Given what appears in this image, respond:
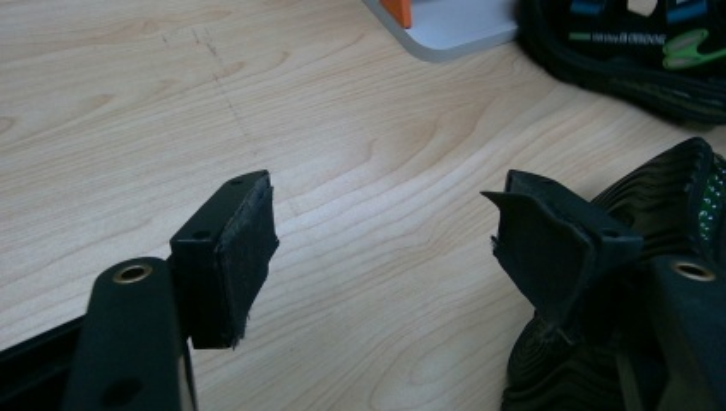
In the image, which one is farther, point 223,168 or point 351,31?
point 351,31

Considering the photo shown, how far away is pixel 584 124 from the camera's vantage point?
277 mm

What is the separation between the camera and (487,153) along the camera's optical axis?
24.8cm

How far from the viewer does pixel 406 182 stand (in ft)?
0.741

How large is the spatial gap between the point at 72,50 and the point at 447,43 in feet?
0.852

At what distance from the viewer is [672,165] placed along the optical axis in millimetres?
174

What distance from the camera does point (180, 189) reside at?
202mm

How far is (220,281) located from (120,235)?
14.4cm

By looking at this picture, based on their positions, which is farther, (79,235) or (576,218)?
(79,235)

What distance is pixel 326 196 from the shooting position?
0.213 m

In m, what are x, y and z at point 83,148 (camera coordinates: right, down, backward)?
(-0.157, -0.032, -0.206)

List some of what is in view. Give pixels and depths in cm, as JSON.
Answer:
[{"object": "white stand", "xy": [454, 26], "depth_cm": 29.8}, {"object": "tabletop", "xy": [213, 110], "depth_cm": 23.3}, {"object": "black sandal", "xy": [677, 187], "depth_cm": 15.8}]

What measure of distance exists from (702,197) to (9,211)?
0.317 m

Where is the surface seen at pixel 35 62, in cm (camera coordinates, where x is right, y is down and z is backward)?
(-20.6, -9.0, -23.1)

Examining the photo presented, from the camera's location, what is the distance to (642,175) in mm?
190

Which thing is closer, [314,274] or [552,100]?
[314,274]

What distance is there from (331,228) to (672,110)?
276 mm

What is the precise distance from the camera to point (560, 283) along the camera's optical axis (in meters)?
0.081
